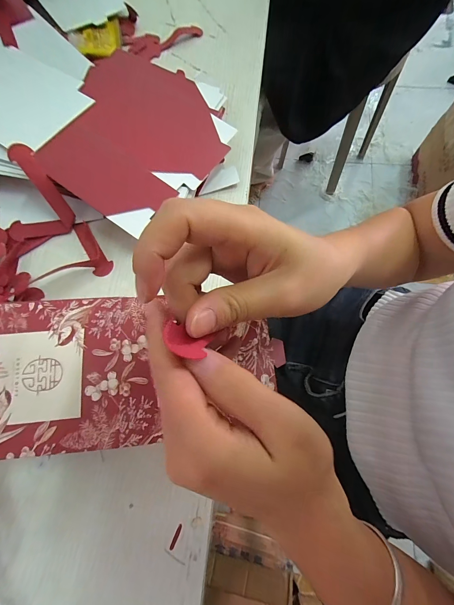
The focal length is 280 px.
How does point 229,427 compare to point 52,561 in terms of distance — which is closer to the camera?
point 229,427

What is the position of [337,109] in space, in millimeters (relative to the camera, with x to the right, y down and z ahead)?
(320, -559, 816)

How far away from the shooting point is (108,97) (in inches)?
12.18

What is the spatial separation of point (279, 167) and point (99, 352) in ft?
3.92

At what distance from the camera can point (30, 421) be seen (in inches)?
6.97

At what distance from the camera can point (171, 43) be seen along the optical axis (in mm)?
380

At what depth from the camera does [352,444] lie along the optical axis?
0.28m

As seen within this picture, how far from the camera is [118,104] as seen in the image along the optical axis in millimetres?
309

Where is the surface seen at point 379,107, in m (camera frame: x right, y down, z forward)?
(0.578, -0.737, 1.068)

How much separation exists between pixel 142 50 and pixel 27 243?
0.31m

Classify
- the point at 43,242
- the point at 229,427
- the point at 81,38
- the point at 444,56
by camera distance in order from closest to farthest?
the point at 229,427 < the point at 43,242 < the point at 81,38 < the point at 444,56

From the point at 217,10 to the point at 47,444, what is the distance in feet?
1.82

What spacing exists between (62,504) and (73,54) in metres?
0.47

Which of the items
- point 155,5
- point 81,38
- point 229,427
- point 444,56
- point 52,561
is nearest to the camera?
point 229,427

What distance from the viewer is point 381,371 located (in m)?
0.28

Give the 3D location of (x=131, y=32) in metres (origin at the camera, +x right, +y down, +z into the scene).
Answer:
(-0.134, -0.382, 0.398)

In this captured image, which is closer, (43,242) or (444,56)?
(43,242)

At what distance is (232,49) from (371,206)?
0.93 meters

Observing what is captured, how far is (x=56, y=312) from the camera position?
0.20m

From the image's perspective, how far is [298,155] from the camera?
4.060 ft

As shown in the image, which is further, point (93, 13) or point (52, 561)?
point (93, 13)

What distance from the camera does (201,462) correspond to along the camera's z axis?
108mm

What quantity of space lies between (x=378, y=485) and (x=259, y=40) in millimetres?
543
